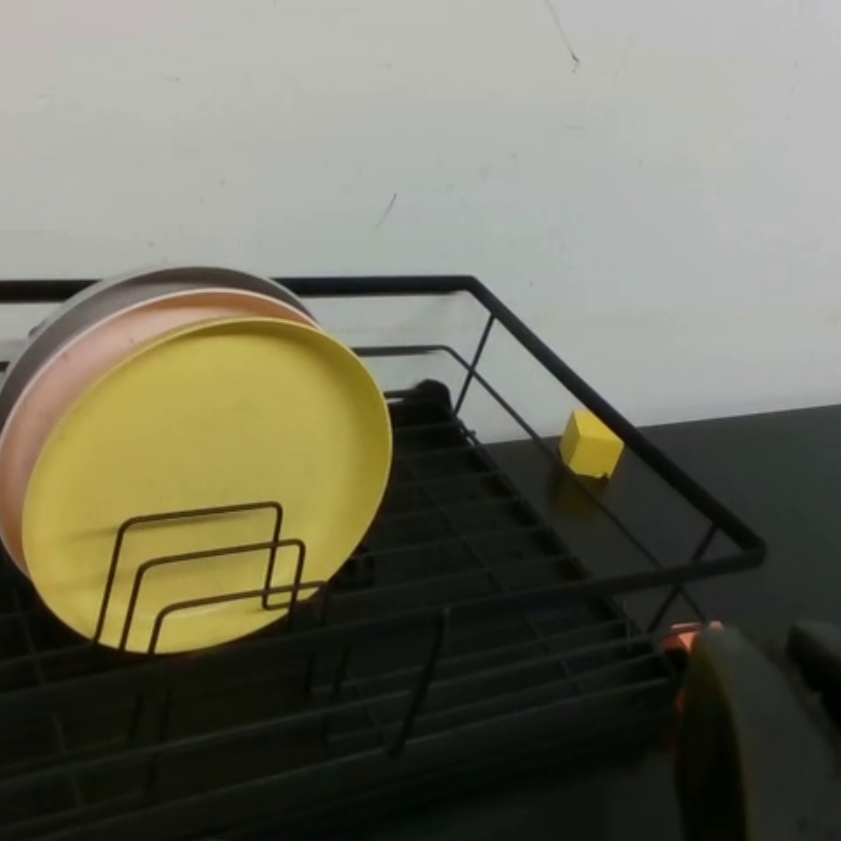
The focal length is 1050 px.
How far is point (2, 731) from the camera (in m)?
0.519
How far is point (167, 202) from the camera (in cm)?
64.7
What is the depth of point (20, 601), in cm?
59.1
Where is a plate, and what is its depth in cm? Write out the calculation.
Location: (244, 410)
Edge pixels: (52, 611), (358, 360)
Apparent size = √((358 - 52)² + (611 - 360)²) = 396 px
True size ≈ 20.4 cm
Depth = focal length × true size / apparent size = 1050 × 20.4 / 396 = 54.1 cm
